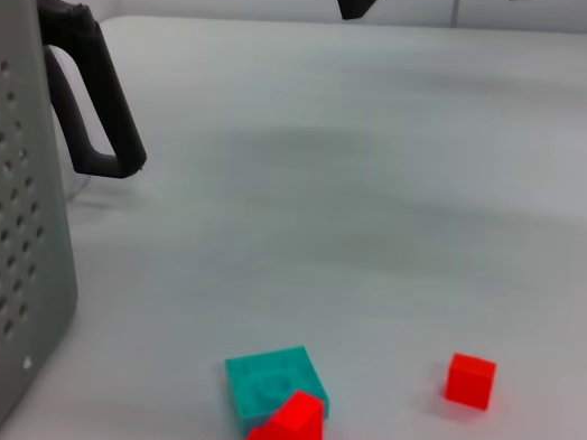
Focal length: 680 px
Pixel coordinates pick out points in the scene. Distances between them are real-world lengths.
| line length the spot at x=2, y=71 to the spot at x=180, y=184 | 20.2 cm |
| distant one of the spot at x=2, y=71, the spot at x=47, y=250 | the spot at x=47, y=250 |
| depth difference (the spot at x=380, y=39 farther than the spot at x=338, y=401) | 44.1 cm |
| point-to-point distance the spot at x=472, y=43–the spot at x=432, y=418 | 51.1 cm |
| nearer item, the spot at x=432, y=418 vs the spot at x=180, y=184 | the spot at x=432, y=418 |
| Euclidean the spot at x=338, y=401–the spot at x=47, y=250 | 12.2 cm |
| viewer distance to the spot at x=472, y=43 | 68.1 cm |
